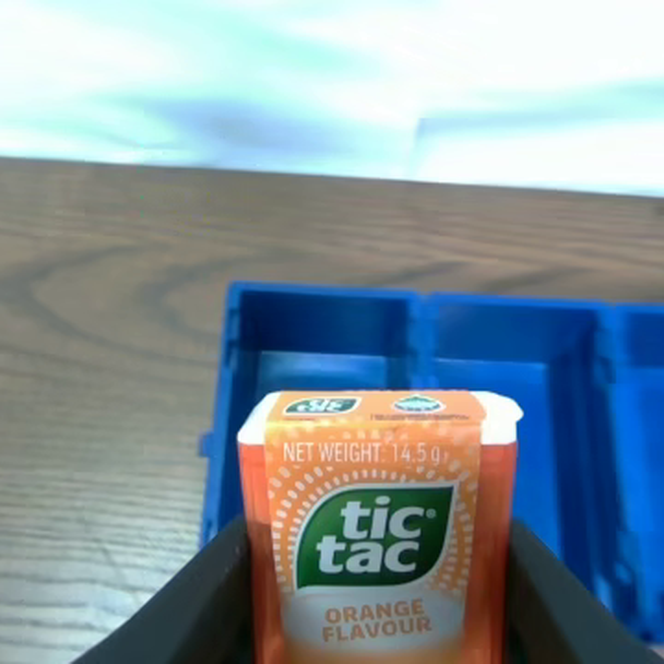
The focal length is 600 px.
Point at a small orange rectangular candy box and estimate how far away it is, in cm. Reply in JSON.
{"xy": [377, 469], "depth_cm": 7.8}
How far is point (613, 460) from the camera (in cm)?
28.8
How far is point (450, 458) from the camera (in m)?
0.078
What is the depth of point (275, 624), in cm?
8.4
